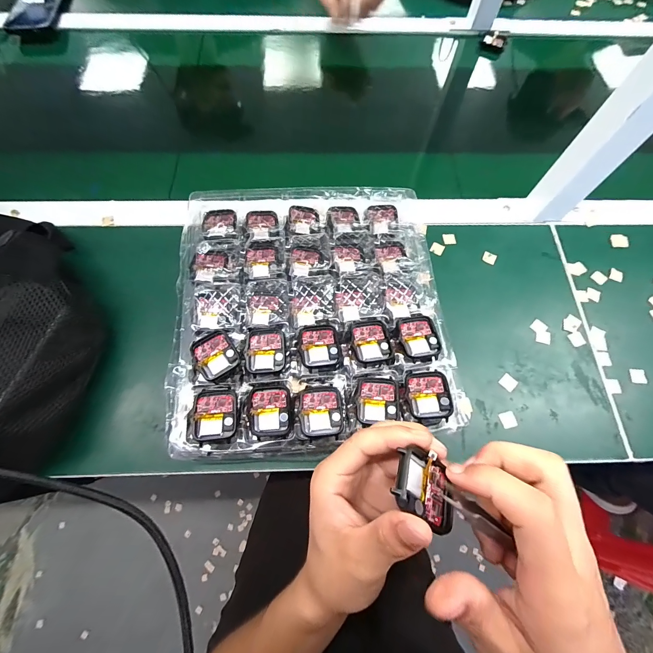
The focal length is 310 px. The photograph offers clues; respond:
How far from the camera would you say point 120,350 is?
35.0 centimetres

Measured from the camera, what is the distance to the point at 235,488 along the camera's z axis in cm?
92.7

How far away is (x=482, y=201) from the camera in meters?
0.434

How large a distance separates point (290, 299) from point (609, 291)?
15.68 inches

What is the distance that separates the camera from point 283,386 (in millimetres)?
286

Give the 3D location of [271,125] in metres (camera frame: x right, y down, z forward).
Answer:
(-0.184, -0.666, 1.037)

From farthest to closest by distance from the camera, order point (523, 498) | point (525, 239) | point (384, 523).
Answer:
point (525, 239)
point (384, 523)
point (523, 498)

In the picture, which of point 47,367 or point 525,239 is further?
point 525,239

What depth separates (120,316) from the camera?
14.19 inches

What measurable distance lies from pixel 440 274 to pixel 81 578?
1.202 m

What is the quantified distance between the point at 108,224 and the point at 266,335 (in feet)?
0.960

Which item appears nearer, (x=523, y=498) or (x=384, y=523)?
(x=523, y=498)

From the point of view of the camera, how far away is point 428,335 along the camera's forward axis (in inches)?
12.14

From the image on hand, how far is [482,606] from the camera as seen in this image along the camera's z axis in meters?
0.147

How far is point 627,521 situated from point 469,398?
1132mm

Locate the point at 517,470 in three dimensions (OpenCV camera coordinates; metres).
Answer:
(0.106, 0.080, 0.173)

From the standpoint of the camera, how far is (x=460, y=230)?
419mm

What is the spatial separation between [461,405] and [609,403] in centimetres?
16.6

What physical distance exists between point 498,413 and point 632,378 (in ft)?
0.539

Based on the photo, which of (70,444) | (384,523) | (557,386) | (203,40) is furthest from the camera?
(203,40)

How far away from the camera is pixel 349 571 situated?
7.17 inches

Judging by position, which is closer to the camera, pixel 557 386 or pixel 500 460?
pixel 500 460

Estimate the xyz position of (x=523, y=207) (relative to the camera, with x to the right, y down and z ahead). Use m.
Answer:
(0.269, -0.162, 0.427)
